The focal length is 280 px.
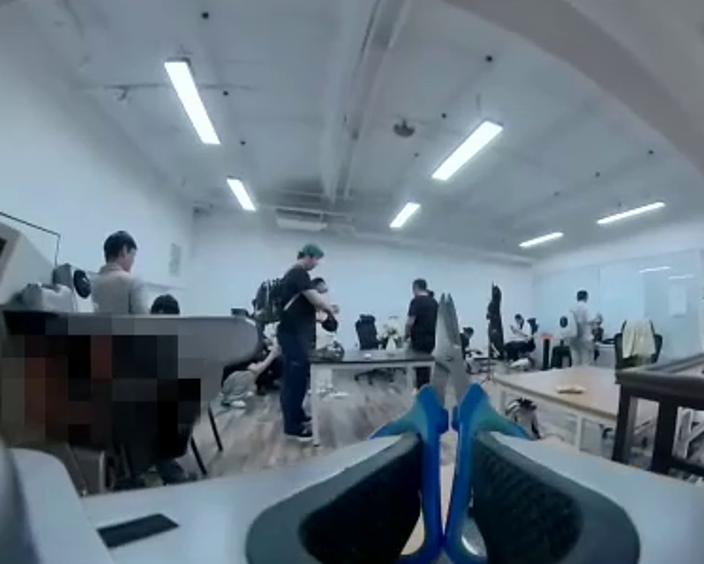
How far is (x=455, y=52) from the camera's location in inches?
87.87

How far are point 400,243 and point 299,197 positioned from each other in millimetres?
2204

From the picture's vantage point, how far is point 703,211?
224.2cm

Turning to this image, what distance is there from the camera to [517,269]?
19.008 ft

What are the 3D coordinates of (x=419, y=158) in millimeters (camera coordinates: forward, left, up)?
(4283, -968, 1978)

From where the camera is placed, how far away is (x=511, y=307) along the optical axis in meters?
5.738

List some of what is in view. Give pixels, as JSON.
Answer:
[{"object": "blue handles", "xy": [460, 475]}]

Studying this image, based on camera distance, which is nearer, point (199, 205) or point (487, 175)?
point (487, 175)

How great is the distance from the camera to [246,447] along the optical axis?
233.1cm

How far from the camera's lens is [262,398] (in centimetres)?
380.7

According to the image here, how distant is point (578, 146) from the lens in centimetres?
292.6

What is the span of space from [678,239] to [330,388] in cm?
620.4

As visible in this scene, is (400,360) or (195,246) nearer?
(400,360)

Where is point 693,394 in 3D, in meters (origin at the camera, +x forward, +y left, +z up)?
(0.323, -0.775, -0.271)

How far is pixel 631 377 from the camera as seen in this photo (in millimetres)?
512

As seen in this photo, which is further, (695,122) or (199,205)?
(199,205)

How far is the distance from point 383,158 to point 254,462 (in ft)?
14.048

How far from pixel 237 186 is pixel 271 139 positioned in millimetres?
803
